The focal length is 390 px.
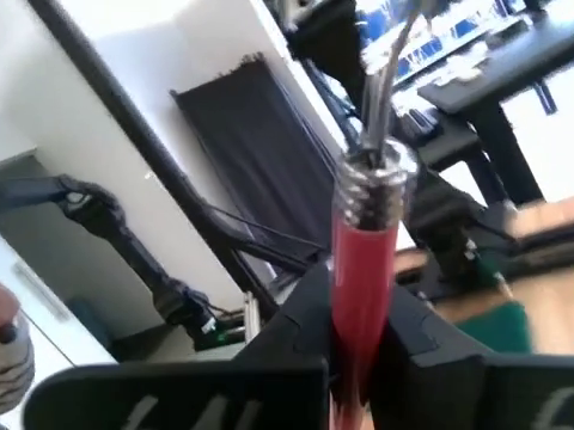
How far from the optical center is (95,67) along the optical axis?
25.06 inches

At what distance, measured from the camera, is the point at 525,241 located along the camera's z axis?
52.8cm

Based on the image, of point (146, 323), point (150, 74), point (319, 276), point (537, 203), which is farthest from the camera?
point (146, 323)

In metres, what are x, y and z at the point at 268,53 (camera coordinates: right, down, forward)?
(-0.150, -1.347, 3.258)

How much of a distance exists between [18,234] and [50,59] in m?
1.986

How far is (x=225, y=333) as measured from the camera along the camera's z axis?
90.8 centimetres

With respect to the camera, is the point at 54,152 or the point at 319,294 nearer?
the point at 319,294

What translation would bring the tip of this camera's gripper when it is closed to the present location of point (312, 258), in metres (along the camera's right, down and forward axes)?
(0.031, 0.060, 0.594)

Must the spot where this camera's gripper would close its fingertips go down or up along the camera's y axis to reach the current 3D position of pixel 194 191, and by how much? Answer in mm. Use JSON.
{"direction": "up", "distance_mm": 59}

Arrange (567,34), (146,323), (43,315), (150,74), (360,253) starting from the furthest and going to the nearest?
(146,323), (43,315), (150,74), (567,34), (360,253)

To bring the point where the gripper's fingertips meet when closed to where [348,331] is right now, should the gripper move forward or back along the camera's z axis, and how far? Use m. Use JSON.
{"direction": "back", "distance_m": 0.035}

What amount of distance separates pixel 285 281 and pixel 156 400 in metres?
0.704

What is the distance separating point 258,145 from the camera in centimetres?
326.5

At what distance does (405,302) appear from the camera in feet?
0.264

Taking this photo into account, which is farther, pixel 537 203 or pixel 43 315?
pixel 43 315

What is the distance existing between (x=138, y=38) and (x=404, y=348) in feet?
11.714

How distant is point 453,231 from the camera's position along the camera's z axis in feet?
1.682

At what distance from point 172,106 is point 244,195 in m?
0.924

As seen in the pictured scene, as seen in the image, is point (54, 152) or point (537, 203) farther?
point (54, 152)

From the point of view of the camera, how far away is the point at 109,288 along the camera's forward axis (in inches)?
161.92

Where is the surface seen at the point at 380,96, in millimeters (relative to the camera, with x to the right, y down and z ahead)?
(15, -19, 62)

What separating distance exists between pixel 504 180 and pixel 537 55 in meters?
0.311

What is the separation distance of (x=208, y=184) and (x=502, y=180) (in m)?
2.662

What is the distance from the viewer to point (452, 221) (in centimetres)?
49.5

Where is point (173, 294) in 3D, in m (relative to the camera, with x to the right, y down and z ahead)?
(-0.257, 0.182, 0.907)

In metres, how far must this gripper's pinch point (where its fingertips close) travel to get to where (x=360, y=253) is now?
0.043

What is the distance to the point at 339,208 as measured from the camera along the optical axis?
0.066m
